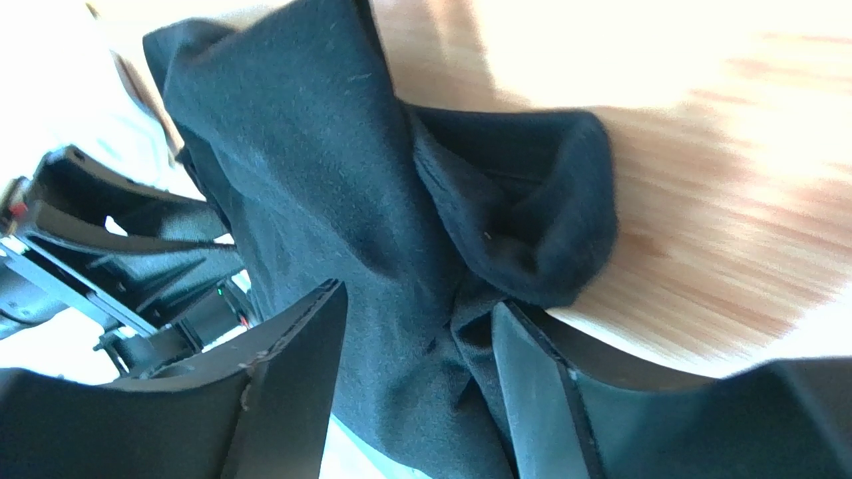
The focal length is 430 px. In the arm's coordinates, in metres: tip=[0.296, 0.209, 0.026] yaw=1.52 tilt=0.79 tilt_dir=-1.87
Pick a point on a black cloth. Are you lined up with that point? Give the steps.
Black cloth: pixel (442, 207)
Going straight down, the gripper lands at: (418, 287)
Error right in the picture ≈ 0.011 m
Error up in the picture ≈ 0.041 m
Picture right, in the arm's axes = (cos(yaw), sin(yaw)) = (cos(1.52), sin(1.52)) = (0.051, 0.999)
Picture up, in the arm's axes = (-sin(yaw), cos(yaw)) = (-0.999, 0.051)
Move = error right · picture right + error up · picture up = 0.011 · (0.051, 0.999) + 0.041 · (-0.999, 0.051) = (-0.040, 0.013) m
Goal = tip + move = (0.296, 0.209) + (-0.040, 0.013) = (0.256, 0.222) m
Length of the move = √((-0.040)² + 0.013²) = 0.042 m
Lined up (within 0.02 m)? 0.042 ≥ 0.02, so no
